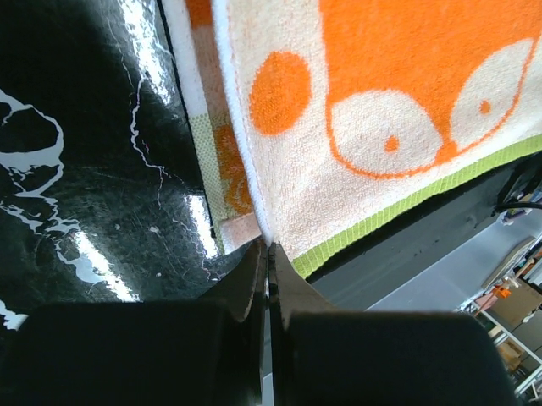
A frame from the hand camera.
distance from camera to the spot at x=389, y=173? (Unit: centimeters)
18.7 cm.
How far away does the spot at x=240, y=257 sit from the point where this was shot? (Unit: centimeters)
18.7 cm.
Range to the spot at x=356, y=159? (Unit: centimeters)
16.7 cm.
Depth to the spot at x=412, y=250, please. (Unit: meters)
0.330 m.
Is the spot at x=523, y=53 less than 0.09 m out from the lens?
Nope.
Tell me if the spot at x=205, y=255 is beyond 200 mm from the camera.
Nope.
